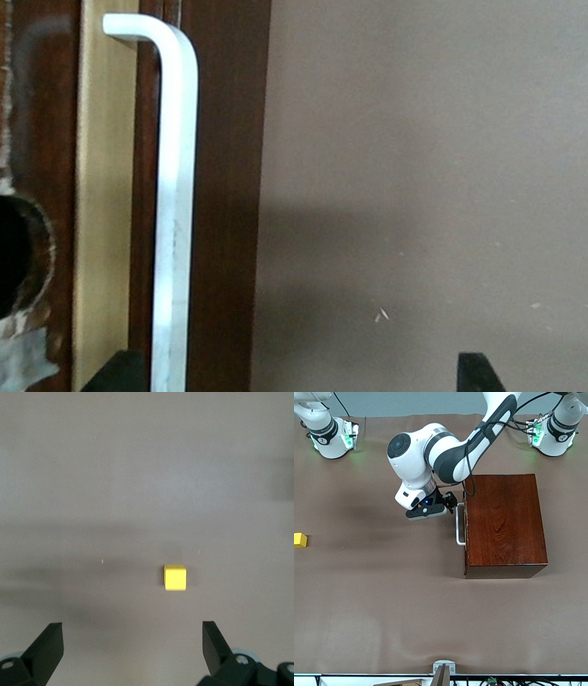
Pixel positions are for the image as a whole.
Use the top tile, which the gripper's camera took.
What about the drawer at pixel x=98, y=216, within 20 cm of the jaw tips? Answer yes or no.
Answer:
yes
